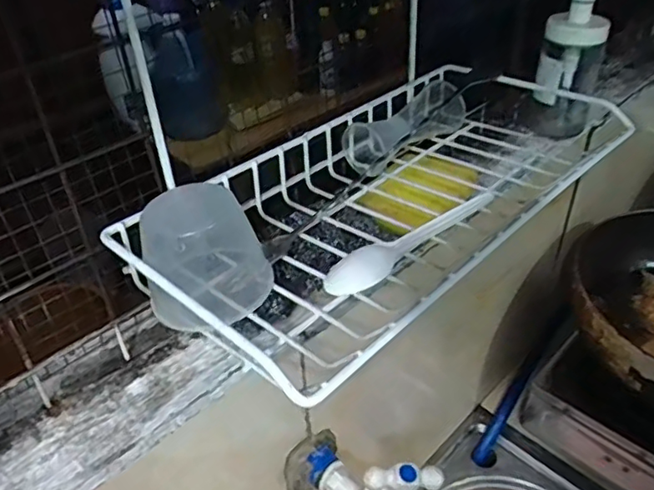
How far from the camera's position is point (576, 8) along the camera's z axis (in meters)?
0.623

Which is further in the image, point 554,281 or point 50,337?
point 554,281

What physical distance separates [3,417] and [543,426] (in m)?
0.580

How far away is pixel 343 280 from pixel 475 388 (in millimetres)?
482

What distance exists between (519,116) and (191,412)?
49.9 centimetres

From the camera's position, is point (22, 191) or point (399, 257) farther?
point (399, 257)

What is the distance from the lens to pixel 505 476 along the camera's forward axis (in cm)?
72.2

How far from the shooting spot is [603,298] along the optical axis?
2.302ft

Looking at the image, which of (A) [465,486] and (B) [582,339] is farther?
(A) [465,486]

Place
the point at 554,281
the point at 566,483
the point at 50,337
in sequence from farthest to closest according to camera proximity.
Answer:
1. the point at 554,281
2. the point at 566,483
3. the point at 50,337

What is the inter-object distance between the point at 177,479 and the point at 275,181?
215mm

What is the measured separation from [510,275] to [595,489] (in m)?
0.263

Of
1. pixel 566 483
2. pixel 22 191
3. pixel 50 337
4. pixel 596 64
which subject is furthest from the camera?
pixel 566 483

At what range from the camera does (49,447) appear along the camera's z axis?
351 mm

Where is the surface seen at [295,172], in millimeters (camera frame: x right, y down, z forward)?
(-24, -56, 459)

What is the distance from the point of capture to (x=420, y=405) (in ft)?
2.637

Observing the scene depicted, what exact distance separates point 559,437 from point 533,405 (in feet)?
0.146

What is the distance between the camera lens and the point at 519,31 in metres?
0.615

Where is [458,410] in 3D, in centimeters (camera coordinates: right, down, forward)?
(17.6, 22.2, 80.0)

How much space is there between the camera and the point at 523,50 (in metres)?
0.625

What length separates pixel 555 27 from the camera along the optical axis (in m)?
0.606

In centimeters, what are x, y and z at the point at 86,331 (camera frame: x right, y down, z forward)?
(-15.2, 5.5, 37.8)

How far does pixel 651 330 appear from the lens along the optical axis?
677 millimetres
